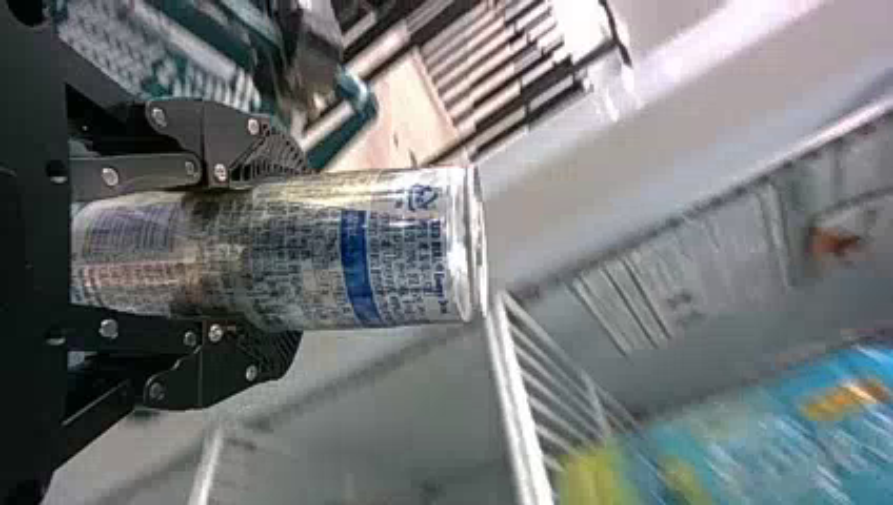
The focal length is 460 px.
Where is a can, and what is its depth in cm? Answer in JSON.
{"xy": [348, 249], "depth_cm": 14.0}
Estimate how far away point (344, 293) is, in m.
0.143
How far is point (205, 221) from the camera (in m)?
0.146
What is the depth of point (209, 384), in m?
0.134
